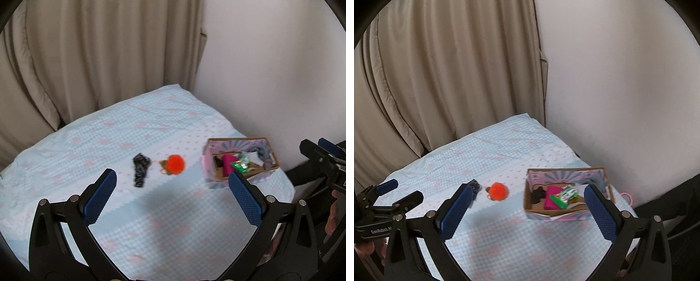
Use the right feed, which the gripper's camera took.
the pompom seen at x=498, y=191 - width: 8.4 centimeters.
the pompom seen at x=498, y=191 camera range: 50.2 centimeters.
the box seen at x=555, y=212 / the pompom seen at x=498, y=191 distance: 24.1 centimeters.
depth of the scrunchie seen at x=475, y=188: 55.1 centimeters.
